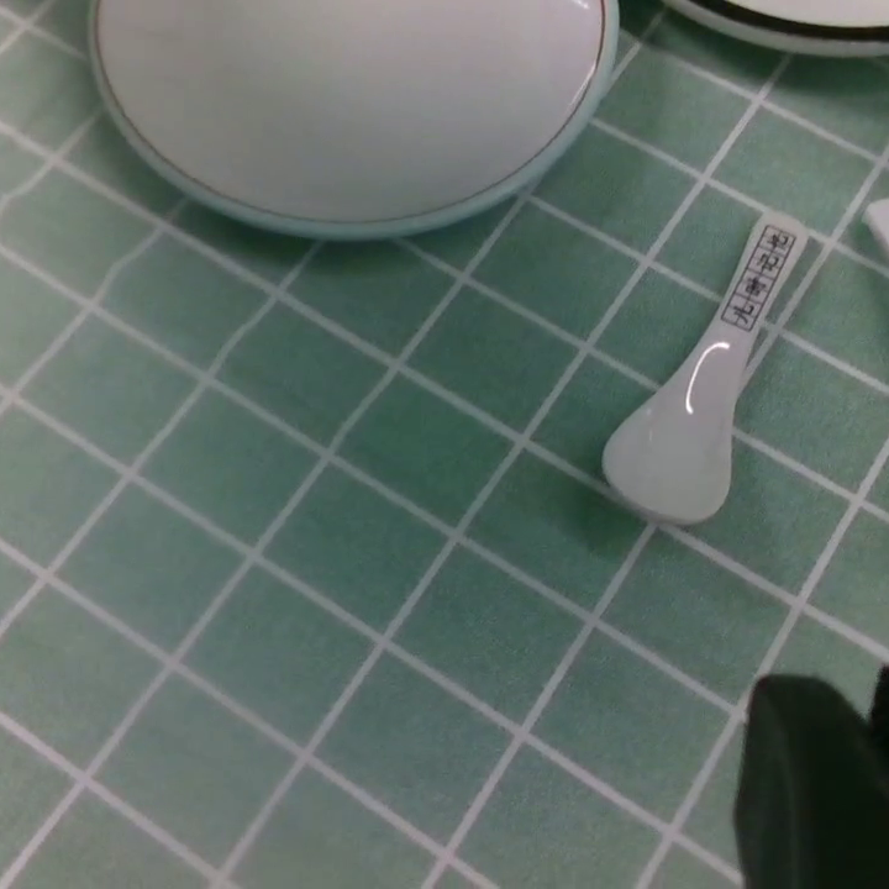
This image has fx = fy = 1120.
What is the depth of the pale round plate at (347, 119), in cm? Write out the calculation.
Physical span ≈ 16.0 cm
Edge pixels: (114, 119), (589, 119)
Span in the image = 589 - 114 = 475 px
Depth = focal length × physical span / span in the image = 1120 × 16.0 / 475 = 37.7 cm
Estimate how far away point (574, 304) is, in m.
0.375
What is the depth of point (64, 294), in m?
0.375
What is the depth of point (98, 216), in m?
0.386
